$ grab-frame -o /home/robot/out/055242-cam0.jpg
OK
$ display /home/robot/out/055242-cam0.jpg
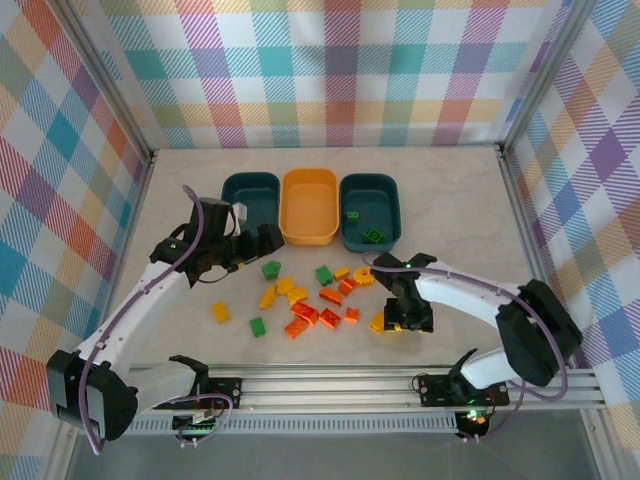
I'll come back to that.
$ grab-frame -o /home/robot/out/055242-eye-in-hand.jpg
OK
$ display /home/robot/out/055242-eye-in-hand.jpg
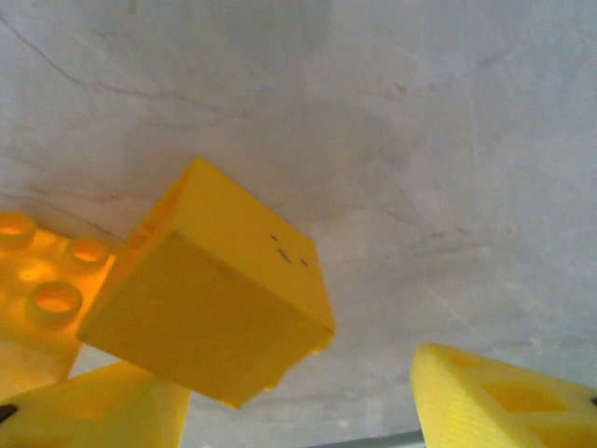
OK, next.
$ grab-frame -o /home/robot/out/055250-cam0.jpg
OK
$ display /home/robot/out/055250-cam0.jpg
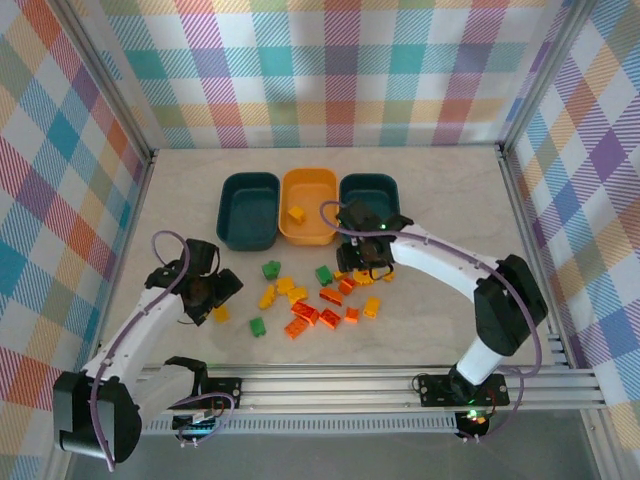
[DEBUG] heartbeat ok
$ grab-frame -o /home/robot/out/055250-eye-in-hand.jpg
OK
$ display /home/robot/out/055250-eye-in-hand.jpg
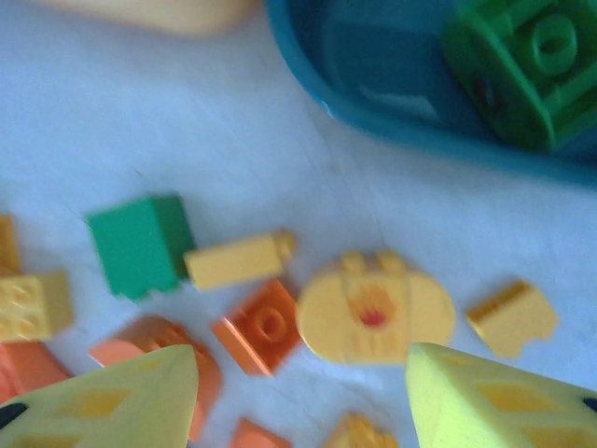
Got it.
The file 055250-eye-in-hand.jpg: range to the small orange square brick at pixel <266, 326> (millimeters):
164
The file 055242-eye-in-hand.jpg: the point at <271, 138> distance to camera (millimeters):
82
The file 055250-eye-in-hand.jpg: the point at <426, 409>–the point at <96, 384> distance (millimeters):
69
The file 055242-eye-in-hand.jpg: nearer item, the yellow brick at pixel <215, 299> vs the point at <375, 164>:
yellow brick at pixel <215, 299>
